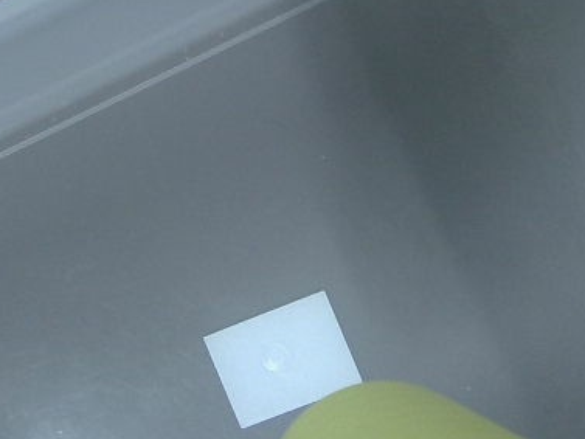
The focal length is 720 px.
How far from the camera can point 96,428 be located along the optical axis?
254 millimetres

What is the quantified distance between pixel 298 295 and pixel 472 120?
0.082 meters

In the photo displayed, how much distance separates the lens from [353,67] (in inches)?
9.44

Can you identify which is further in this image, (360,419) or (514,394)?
(514,394)

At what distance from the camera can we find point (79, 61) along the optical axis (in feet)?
0.782

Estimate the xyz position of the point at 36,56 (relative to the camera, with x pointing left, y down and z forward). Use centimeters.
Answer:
(8.8, -5.6, 23.8)

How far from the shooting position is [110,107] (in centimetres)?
24.0

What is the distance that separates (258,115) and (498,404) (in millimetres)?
127

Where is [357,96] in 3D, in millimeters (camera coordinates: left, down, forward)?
(-22, -41, 241)

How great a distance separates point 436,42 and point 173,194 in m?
0.101

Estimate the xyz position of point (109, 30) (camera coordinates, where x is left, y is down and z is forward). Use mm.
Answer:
(62, -64, 237)

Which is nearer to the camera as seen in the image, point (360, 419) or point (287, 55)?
point (360, 419)

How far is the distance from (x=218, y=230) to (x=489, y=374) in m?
0.103

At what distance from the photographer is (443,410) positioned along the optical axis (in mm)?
198

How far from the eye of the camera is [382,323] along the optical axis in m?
0.251

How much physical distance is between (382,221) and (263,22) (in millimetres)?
78

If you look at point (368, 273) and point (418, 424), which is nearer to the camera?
point (418, 424)

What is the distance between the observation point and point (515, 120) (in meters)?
0.243

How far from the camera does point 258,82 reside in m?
0.240

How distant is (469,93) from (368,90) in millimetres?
33

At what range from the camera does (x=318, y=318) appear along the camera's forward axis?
0.250m
